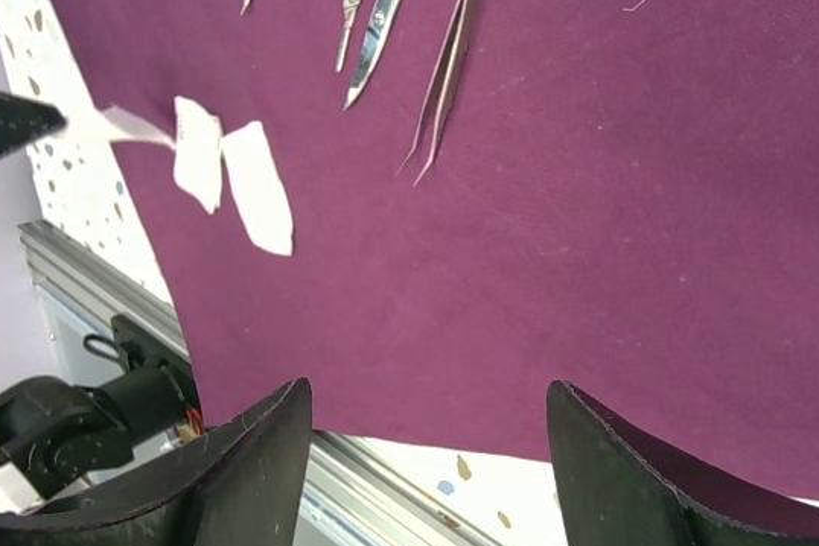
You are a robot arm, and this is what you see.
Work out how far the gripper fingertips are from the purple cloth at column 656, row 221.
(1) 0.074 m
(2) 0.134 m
(2)
